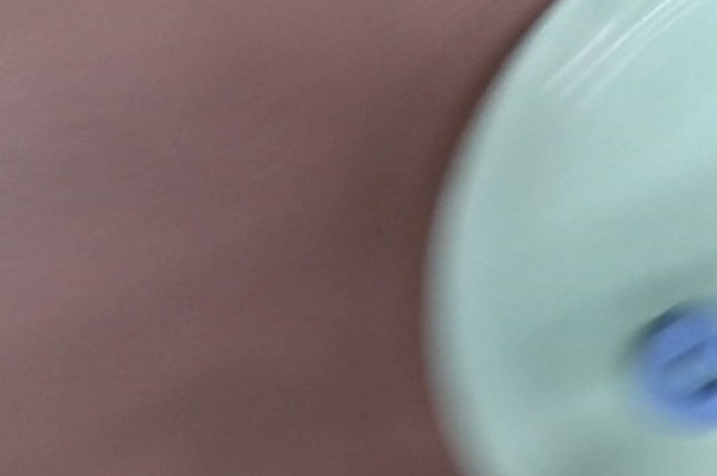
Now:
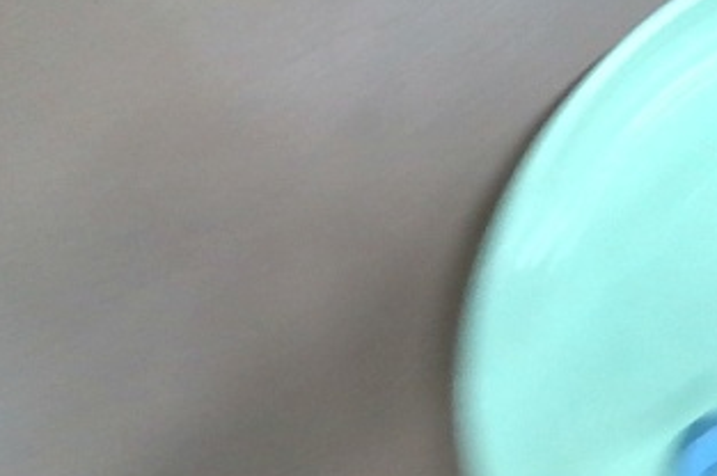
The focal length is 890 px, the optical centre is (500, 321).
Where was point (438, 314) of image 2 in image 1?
[441, 139]
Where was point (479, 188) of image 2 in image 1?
[511, 18]
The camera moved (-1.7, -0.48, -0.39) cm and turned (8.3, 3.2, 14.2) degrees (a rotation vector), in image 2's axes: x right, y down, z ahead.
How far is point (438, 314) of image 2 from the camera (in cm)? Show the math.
In image 1: (441, 139)
Lens distortion: small
Without the rotation = (441, 139) rotated by (-8.3, -3.2, -14.2) degrees = (366, 294)
Disparity in x = 366 − 438 = -72 px
Pixels from centre = 366 − 500 = -134 px
Depth = (focal length × move right − pixels from centre × move ahead) / disparity = (890 × (-1.7) − (-134) × (-0.39)) / (-72) = (-1513 − 52.26) / (-72) = -1565.26 / (-72) = 21.7 cm
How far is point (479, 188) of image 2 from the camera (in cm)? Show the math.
In image 1: (511, 18)
Lens distortion: small
Without the rotation = (511, 18) rotated by (-8.3, -3.2, -14.2) degrees = (406, 166)
Disparity in x = 406 − 479 = -73 px
Pixels from centre = 406 − 500 = -94 px
Depth = (focal length × move right − pixels from centre × move ahead) / disparity = (890 × (-1.7) − (-94) × (-0.39)) / (-73) = (-1513 − 36.66) / (-73) = -1549.66 / (-73) = 21.2 cm
